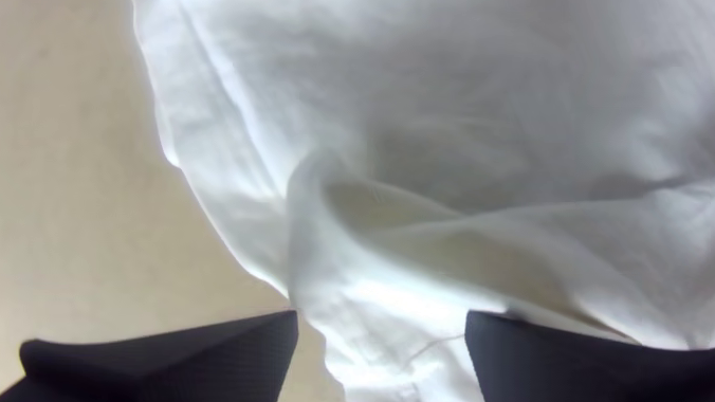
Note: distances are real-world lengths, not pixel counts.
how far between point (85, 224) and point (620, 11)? 13.5 inches
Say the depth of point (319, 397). 5.4 inches
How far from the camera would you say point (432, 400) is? 4.8 inches
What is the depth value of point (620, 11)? 6.8 inches
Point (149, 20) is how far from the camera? 6.3 inches
